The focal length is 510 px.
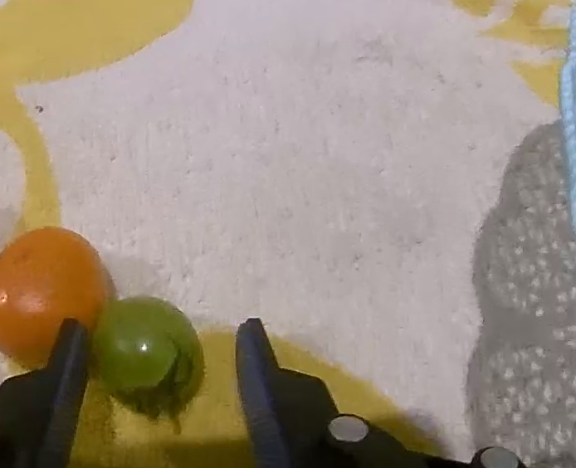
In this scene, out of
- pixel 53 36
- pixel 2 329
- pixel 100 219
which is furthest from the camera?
pixel 53 36

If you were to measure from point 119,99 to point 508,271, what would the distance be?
16.0 centimetres

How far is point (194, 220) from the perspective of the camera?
6.27 inches

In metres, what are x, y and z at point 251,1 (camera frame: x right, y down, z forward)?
(-0.014, -0.115, 0.236)

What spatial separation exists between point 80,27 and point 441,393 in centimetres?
24.2

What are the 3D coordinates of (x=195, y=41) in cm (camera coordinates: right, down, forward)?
(-4.0, -8.8, 21.9)

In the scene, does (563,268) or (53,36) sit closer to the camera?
(563,268)

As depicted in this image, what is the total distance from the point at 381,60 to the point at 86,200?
0.408ft

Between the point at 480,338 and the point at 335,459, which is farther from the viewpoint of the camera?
the point at 480,338

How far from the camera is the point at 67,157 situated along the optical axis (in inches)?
7.12

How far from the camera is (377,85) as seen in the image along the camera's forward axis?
0.605 feet

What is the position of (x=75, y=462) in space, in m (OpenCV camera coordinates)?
(-0.053, 0.062, 0.117)

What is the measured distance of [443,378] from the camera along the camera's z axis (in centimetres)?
12.2

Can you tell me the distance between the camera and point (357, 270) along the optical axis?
144 millimetres

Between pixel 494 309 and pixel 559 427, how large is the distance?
0.038 metres

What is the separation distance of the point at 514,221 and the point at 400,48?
0.088m

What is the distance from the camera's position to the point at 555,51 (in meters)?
0.178

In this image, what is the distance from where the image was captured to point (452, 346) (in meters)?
0.127

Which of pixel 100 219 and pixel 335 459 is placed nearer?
pixel 335 459

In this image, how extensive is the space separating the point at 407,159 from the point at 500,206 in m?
0.034

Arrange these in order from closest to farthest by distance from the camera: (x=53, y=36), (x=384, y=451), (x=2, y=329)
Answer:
(x=384, y=451) < (x=2, y=329) < (x=53, y=36)

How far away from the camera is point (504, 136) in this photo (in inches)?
6.39

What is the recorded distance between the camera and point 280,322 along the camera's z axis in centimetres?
13.7
